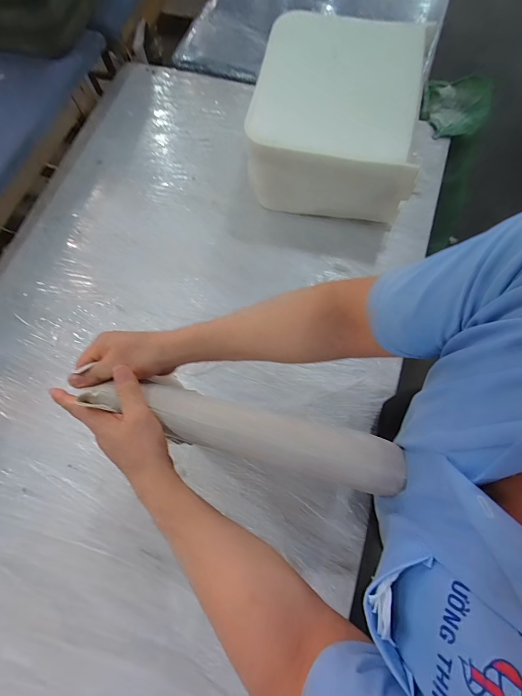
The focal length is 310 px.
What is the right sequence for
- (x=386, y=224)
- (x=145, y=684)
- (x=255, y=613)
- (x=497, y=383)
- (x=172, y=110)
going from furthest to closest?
(x=172, y=110), (x=386, y=224), (x=145, y=684), (x=255, y=613), (x=497, y=383)

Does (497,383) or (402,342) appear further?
(402,342)

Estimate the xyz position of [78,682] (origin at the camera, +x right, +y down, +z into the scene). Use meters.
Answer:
(-0.368, 0.677, 0.632)

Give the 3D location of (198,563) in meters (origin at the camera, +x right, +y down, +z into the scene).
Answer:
(-0.059, 0.205, 0.297)

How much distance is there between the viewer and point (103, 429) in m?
0.356

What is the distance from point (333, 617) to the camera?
0.303 m

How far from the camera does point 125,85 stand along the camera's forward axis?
112.7cm

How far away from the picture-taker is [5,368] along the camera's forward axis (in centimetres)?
84.1

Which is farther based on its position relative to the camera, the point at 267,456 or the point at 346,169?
the point at 346,169

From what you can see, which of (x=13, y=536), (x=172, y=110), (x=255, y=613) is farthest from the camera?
(x=172, y=110)

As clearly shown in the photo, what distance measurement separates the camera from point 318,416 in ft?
2.559

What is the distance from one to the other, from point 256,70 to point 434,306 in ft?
4.098

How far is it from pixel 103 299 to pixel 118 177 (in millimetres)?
454

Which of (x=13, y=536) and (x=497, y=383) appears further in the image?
(x=13, y=536)

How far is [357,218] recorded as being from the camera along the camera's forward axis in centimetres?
91.3

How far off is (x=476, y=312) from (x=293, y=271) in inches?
27.09

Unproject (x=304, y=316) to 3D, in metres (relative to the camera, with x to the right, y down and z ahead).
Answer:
(0.052, -0.038, 0.375)

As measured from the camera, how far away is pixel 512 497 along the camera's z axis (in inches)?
7.83

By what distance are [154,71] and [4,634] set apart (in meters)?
1.679

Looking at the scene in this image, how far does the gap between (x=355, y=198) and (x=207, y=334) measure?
2.187 feet

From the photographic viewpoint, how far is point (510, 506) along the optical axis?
198mm

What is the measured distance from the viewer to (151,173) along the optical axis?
101.7cm
